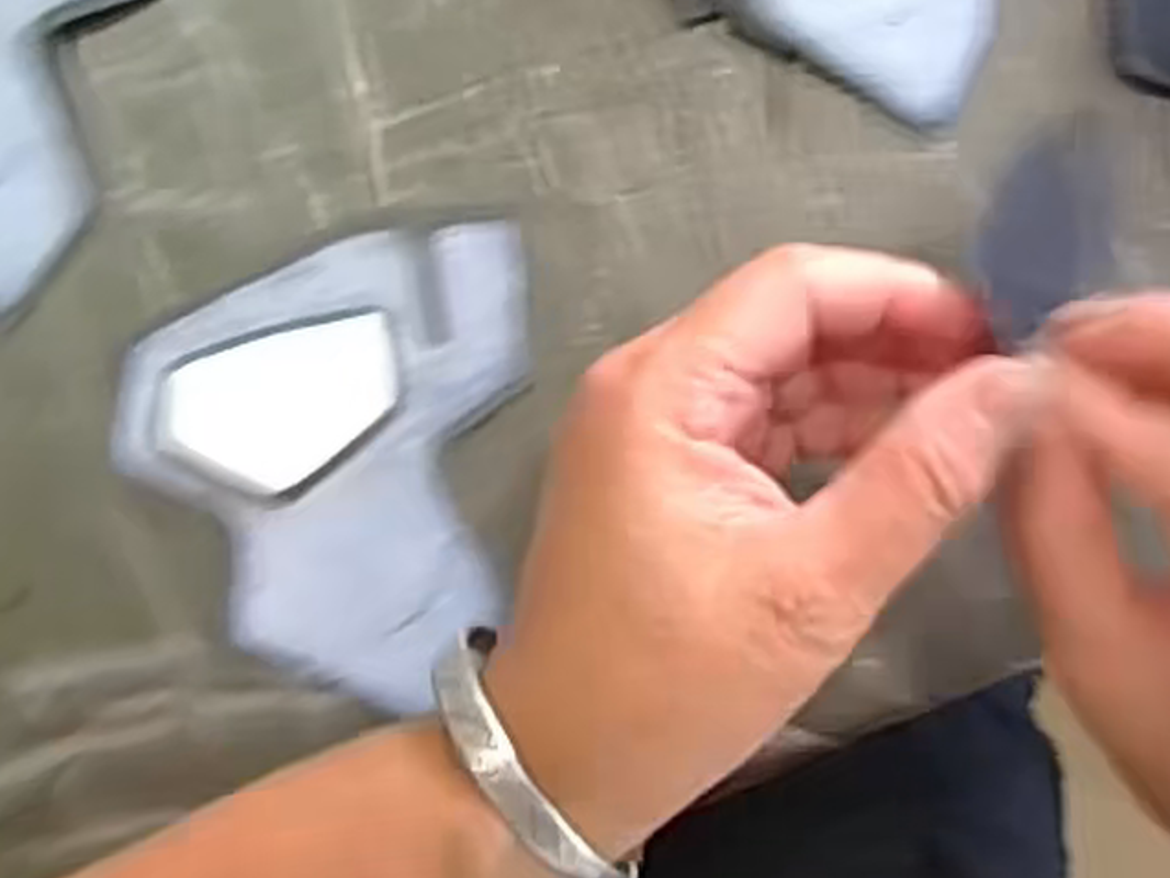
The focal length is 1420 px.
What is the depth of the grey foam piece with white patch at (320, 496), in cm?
35.2
